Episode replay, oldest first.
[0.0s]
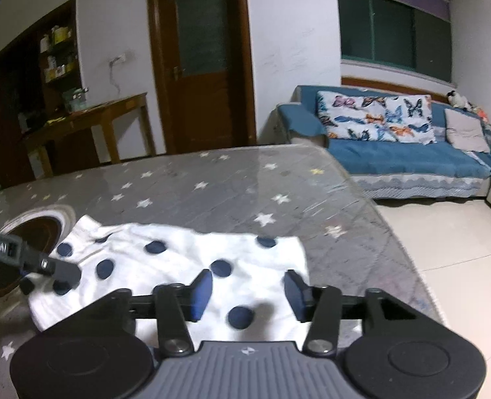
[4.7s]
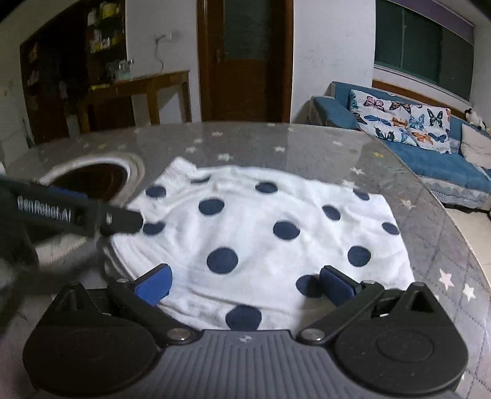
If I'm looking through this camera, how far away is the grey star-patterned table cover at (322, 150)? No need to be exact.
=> The grey star-patterned table cover at (322, 150) has a depth from the camera of 38 centimetres.
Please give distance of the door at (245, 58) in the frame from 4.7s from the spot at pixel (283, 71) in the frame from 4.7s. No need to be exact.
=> The spot at pixel (283, 71) in the frame from 4.7s lies at a distance from the door at (245, 58) in the frame from 4.7s of about 46 centimetres.
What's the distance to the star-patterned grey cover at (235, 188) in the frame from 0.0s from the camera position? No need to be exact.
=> The star-patterned grey cover at (235, 188) in the frame from 0.0s sits 37 centimetres from the camera.
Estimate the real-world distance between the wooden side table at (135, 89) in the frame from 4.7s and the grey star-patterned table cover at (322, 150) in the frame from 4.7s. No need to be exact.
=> The distance of the wooden side table at (135, 89) in the frame from 4.7s from the grey star-patterned table cover at (322, 150) in the frame from 4.7s is about 146 centimetres.
